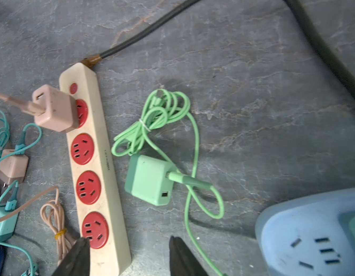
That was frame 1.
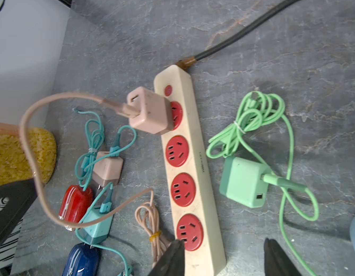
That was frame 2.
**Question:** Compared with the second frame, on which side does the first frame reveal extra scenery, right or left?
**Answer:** right

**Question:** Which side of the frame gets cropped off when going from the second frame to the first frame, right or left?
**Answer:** left

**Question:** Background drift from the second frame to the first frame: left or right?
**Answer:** left

